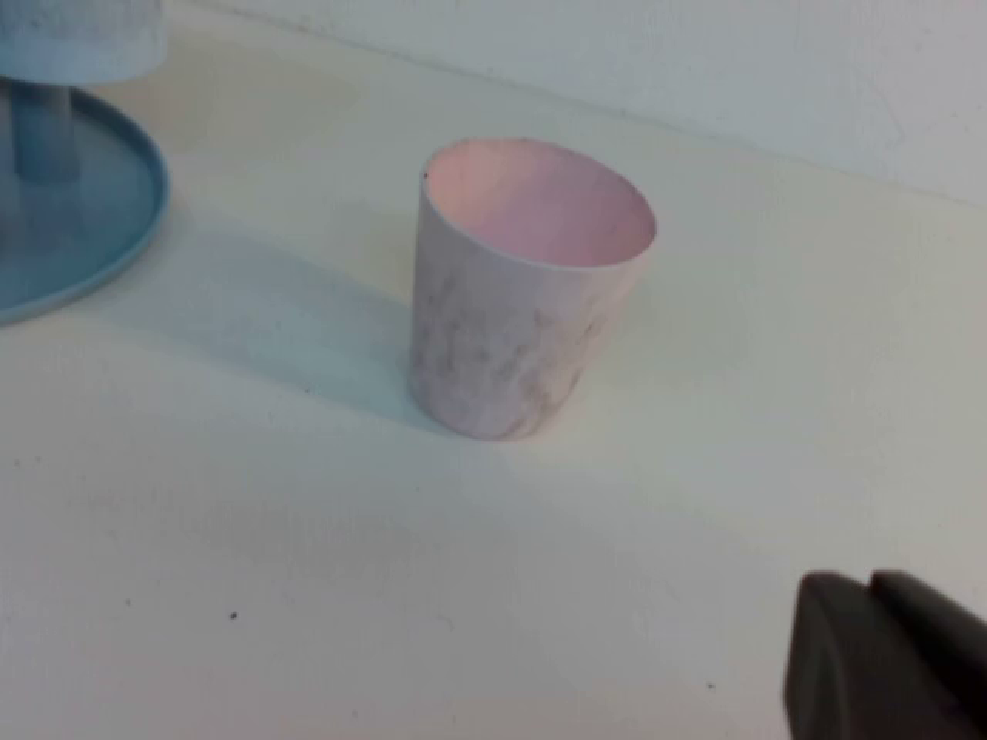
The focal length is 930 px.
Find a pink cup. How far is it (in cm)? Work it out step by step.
Pixel: (535, 238)
Opposite edges: (523, 435), (543, 144)
Span in the image = sqrt((543 - 523)**2 + (435 - 144)**2) = 292 px
Actual span ~ 10.3 cm
Depth = focal length * actual span / span in the image = 930 * 10.3 / 292 = 32.8 cm
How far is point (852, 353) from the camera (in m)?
0.449
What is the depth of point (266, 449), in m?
0.311
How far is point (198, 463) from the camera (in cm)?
29.9
